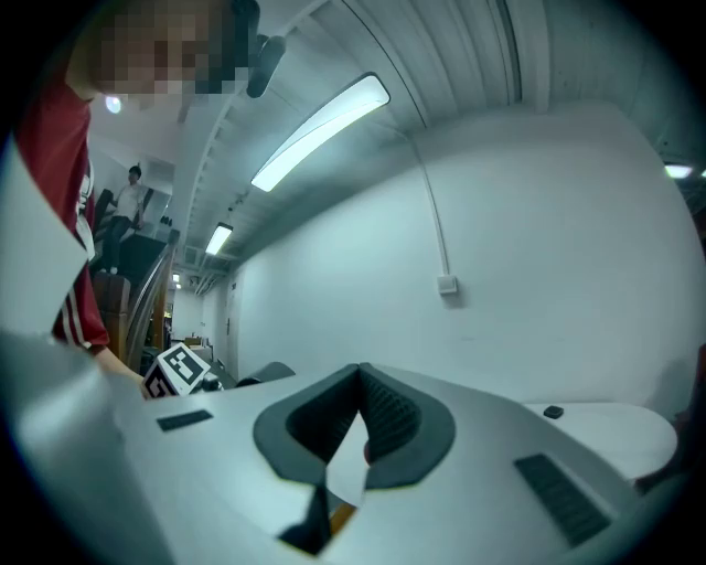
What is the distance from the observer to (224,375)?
253.9 cm

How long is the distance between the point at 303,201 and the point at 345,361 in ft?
5.759

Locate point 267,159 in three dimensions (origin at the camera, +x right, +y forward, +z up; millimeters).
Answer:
(-647, 966, 881)

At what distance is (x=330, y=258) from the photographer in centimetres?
132.8

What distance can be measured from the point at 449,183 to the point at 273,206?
6.877 ft

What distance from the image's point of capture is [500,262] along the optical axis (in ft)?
2.151

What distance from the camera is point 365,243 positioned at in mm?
1147

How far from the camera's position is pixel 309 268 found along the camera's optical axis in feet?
4.820

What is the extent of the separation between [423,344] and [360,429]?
0.504 meters

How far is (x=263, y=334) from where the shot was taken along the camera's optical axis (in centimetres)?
180.0

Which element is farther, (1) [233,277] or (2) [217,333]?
(2) [217,333]

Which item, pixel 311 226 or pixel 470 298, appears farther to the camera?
pixel 311 226

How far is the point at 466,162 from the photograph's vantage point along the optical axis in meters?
0.813

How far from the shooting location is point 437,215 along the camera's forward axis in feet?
2.899

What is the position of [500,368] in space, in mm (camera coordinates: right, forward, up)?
(658, 567, -401)

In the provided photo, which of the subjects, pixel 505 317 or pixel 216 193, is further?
pixel 216 193

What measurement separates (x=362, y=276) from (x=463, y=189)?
2.753ft

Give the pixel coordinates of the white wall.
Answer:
(517, 242)
